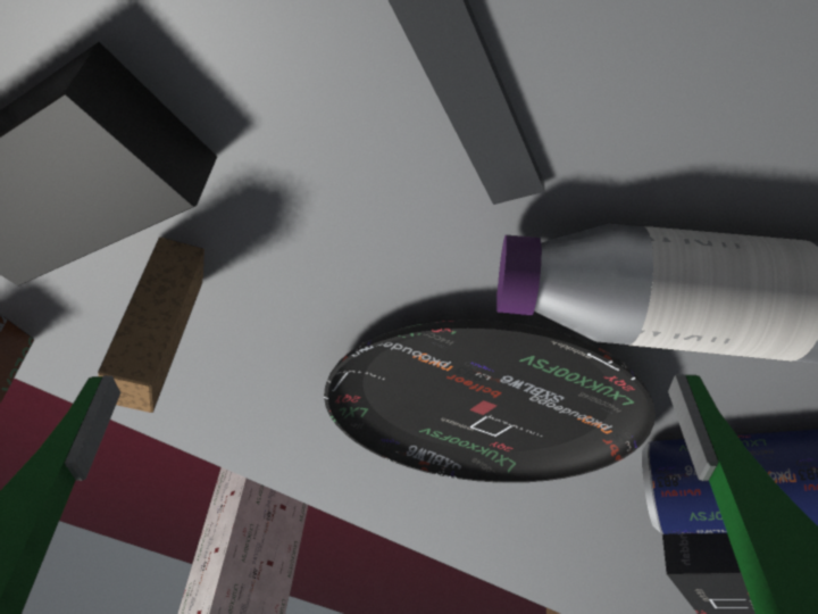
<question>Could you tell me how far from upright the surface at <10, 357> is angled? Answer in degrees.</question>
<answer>0</answer>
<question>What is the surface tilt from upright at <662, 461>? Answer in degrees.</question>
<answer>10</answer>
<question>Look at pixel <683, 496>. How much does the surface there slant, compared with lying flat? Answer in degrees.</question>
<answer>56</answer>
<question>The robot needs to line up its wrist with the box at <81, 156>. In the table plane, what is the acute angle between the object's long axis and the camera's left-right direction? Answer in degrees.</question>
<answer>32</answer>
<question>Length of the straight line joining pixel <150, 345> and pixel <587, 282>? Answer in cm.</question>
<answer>17.4</answer>
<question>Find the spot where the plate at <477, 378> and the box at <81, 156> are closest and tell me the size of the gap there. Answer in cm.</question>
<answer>11.2</answer>
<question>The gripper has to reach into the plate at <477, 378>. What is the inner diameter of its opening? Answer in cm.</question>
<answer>17.7</answer>
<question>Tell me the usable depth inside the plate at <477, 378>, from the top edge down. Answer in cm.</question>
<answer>1.3</answer>
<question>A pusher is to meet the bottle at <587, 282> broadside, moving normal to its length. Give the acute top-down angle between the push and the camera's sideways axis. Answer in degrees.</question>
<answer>86</answer>
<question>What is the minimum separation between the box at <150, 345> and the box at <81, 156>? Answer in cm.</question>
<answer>2.2</answer>
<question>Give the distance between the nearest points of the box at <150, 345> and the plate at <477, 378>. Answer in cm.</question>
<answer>7.7</answer>
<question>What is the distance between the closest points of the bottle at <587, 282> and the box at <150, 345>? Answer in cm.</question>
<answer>13.3</answer>
